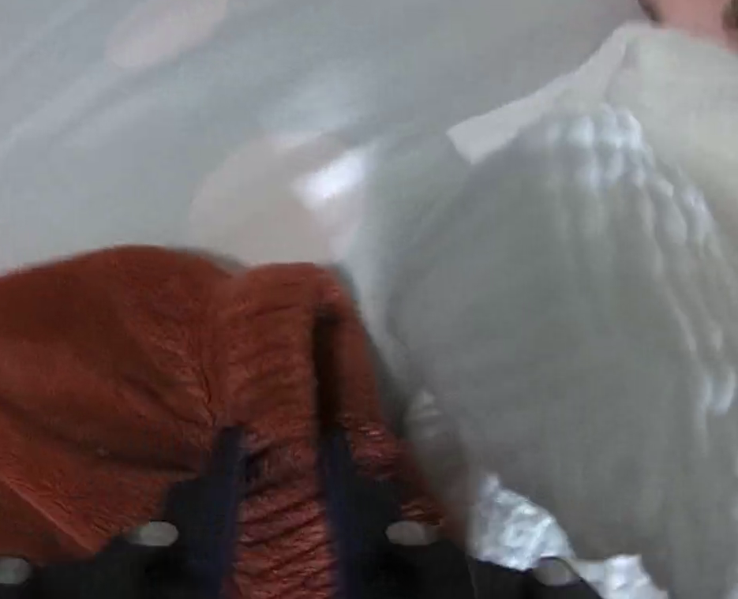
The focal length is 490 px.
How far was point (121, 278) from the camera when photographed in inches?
6.21

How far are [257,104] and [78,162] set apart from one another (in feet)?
0.35

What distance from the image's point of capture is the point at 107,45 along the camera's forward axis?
9.84 inches

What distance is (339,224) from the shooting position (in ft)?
0.61

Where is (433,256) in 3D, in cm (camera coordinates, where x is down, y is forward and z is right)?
(-1.5, 17.0, 2.3)

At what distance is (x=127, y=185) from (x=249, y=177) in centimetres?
6.6

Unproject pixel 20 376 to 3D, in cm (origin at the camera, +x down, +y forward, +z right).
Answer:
(2.9, 14.5, -12.9)

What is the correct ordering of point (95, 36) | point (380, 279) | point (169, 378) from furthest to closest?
1. point (95, 36)
2. point (380, 279)
3. point (169, 378)

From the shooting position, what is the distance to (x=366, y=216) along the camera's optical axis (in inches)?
7.36

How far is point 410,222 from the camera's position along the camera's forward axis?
184 millimetres

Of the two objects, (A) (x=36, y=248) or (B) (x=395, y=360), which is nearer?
(B) (x=395, y=360)

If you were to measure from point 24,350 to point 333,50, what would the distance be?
195 mm

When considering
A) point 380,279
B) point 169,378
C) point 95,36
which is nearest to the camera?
point 169,378

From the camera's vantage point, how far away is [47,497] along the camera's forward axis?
0.13 m

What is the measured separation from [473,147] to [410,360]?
8.9 centimetres

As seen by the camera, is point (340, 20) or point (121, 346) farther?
point (340, 20)

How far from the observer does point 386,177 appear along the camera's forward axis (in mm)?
190

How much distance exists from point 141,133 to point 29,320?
116 mm

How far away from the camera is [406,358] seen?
0.547 feet

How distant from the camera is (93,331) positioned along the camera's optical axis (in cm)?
15.1

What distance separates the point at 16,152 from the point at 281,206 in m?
0.20

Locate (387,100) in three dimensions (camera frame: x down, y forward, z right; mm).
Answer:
(-87, 201, 10)

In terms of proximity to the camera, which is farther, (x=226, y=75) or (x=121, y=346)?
(x=226, y=75)
